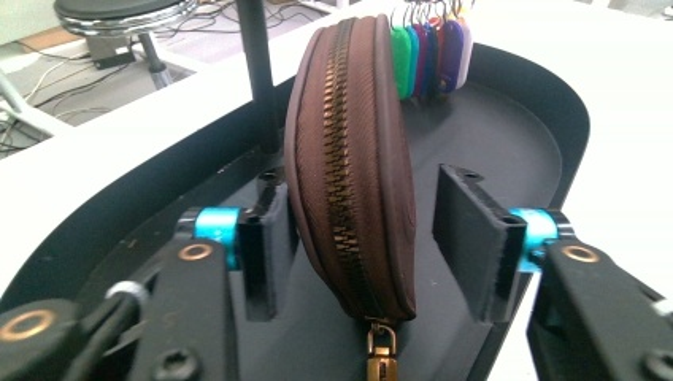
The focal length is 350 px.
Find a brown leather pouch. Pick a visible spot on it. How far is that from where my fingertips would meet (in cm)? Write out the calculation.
Where the fingertips would meet: at (366, 213), depth ~ 11.4 cm
Brown leather pouch: at (346, 151), depth ~ 8.0 cm
Forward = object depth - fingertip depth = 8.0 - 11.4 = -3.4 cm
Right of the fingertips ~ -0.7 cm
Down from the fingertips ~ -1.7 cm
Distance = sqrt(forward**2 + right**2 + down**2) = sqrt((-3.4)**2 + (-0.7)**2 + (-1.7)**2) = 3.9 cm
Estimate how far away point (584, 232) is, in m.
0.162
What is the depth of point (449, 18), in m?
0.200
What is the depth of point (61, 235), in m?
0.129
